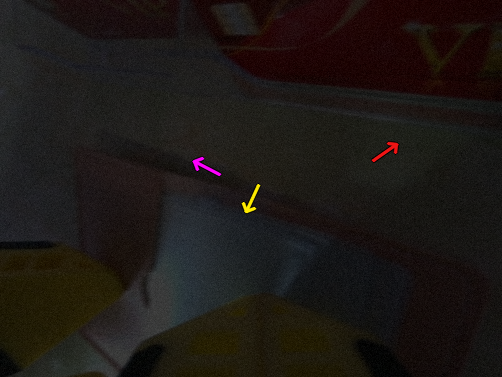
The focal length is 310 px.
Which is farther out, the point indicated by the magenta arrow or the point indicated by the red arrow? the point indicated by the magenta arrow
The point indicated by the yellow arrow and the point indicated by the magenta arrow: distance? about 32 millimetres
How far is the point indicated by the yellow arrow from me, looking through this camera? about 98 millimetres
